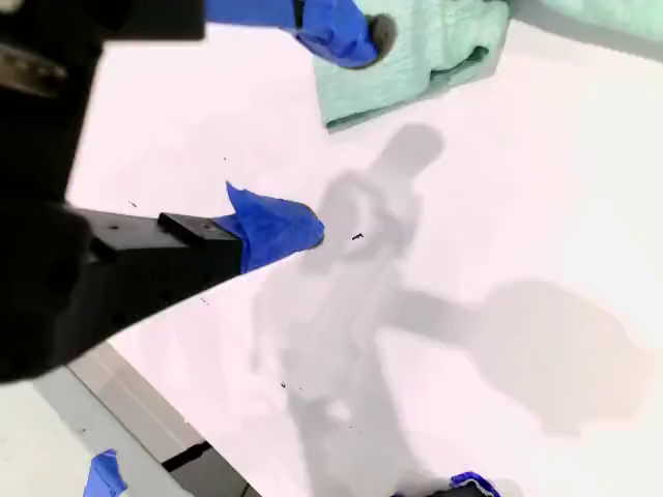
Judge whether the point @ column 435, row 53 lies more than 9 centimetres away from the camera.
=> Yep.
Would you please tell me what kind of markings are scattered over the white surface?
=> Small dark specks
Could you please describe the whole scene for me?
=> A dark gripper with blue material wrapped around its fingertips reaches over a white surface. A pale green piece of fabric lies near the top, and grey shadows fall across the middle and right. At the lower left, the edge of the surface is visible along with another bit of blue.
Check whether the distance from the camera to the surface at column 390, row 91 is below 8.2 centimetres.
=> Nope.
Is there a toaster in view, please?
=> No, there is no toaster in view.
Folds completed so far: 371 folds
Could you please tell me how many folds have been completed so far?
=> 371 folds
